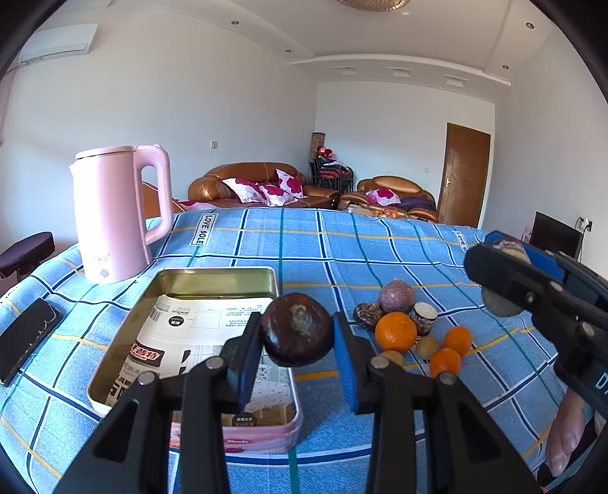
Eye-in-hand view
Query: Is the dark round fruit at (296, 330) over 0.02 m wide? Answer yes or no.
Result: Yes.
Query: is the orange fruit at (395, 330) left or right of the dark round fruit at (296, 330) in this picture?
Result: Right.
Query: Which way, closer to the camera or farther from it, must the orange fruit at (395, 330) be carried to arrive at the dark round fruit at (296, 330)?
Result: Closer.
